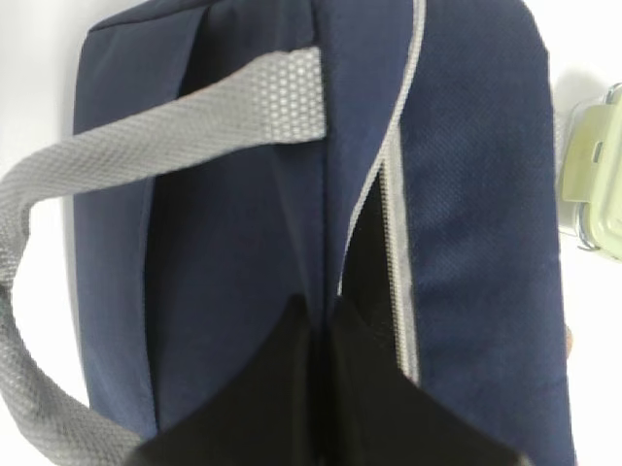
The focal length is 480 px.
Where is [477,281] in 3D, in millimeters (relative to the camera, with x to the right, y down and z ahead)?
(43, 17, 124)

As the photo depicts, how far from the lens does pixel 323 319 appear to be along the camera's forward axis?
0.338 ft

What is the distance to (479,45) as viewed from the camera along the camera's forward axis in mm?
120

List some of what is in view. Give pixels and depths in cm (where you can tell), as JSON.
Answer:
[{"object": "zipper", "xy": [398, 243], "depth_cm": 11.8}, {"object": "bag", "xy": [234, 223]}]

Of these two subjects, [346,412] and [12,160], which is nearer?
[346,412]

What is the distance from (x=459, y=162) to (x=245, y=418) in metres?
0.084

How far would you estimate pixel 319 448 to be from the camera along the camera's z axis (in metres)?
0.095

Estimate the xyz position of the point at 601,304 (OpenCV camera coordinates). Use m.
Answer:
(0.283, 0.086, 0.471)

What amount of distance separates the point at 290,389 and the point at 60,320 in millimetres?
242

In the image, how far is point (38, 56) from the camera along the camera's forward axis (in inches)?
10.26

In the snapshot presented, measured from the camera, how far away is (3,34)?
25.3 cm

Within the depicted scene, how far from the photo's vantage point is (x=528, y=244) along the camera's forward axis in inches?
4.92

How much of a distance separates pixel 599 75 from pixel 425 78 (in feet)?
1.351

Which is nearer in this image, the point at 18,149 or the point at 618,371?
the point at 18,149

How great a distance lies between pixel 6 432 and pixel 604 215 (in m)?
0.416

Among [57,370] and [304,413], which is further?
[57,370]

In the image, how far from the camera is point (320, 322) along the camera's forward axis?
103 millimetres

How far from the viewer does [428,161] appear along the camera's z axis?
119 mm
